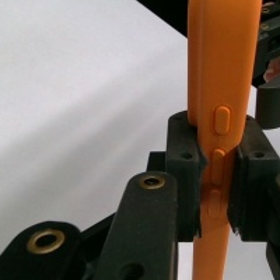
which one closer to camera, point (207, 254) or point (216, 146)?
Point (216, 146).
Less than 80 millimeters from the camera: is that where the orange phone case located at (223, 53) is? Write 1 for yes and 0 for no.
1
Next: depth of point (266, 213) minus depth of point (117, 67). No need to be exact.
-324 millimeters.
